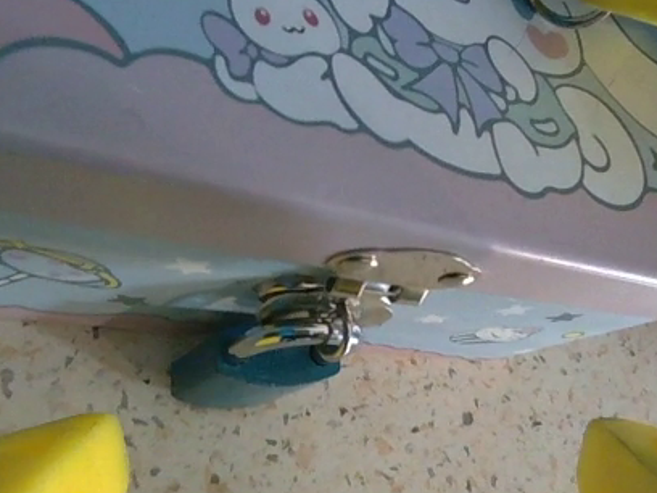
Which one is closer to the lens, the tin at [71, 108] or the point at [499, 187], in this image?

the tin at [71, 108]

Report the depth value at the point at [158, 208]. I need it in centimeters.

6 centimeters

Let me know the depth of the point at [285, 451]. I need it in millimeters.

134 millimeters

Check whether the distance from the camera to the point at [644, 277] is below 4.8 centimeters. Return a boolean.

false

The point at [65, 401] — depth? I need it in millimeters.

116 millimeters

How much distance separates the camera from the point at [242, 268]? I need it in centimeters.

9 centimeters

